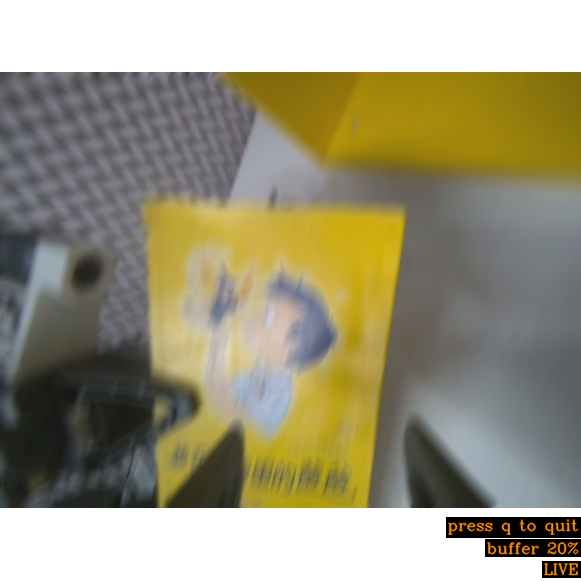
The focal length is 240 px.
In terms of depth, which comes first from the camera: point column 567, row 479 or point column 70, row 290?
point column 567, row 479
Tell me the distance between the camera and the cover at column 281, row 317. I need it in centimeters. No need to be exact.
13 cm
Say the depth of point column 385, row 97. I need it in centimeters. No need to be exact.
22 cm
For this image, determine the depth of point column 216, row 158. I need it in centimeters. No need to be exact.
57 cm
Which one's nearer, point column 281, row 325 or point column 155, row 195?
point column 281, row 325
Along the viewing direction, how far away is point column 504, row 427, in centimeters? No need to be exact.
11 cm
